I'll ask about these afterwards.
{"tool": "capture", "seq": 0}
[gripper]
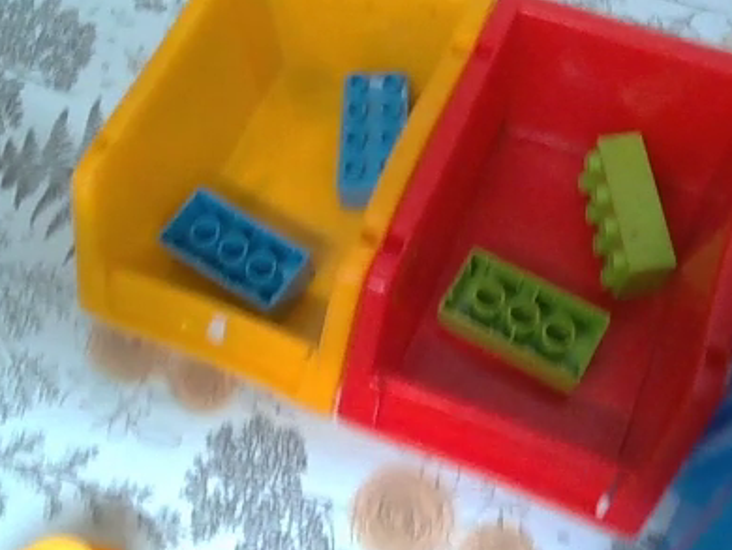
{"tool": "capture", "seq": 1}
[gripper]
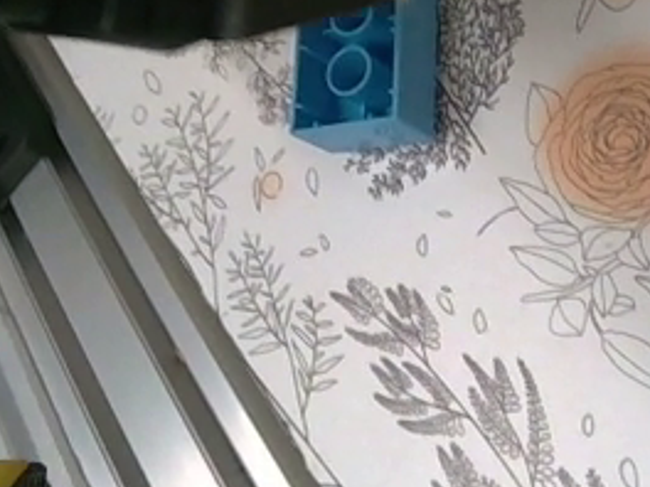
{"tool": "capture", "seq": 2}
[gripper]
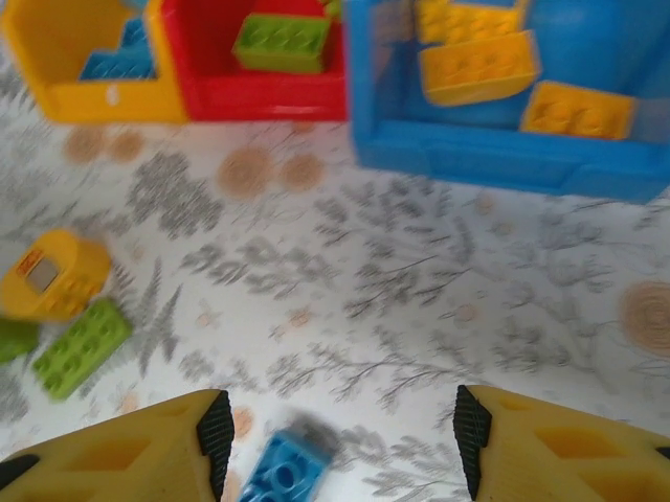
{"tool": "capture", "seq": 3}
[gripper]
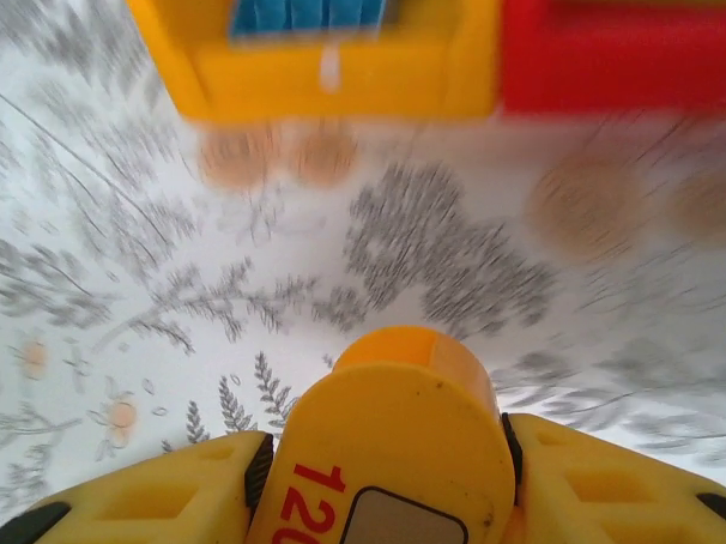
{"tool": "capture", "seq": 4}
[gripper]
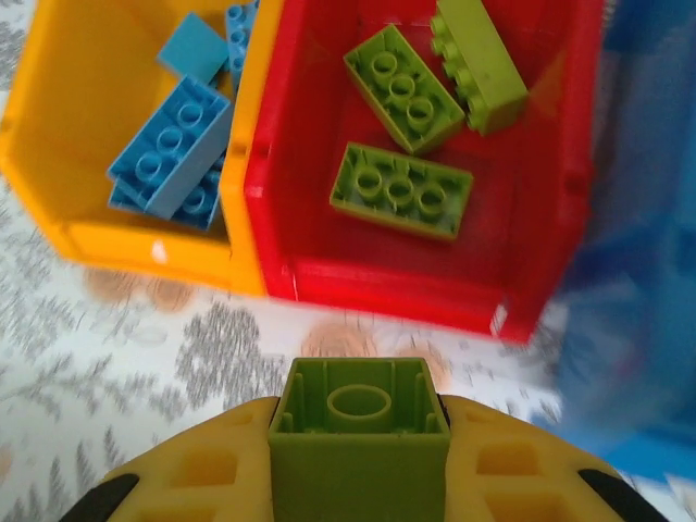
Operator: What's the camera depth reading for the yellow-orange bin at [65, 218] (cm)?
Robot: 21.4
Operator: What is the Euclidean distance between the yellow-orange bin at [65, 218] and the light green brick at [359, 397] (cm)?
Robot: 20.2
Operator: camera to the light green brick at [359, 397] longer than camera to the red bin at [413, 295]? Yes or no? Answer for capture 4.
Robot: No
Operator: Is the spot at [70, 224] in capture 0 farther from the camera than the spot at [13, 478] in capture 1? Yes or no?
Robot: Yes
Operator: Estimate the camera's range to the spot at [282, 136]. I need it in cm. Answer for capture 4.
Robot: 16.7
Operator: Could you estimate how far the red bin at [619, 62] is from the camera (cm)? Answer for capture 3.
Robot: 13.4
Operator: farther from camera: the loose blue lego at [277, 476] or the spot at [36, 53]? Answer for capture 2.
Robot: spot at [36, 53]
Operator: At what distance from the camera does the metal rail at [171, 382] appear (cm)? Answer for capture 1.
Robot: 28.2
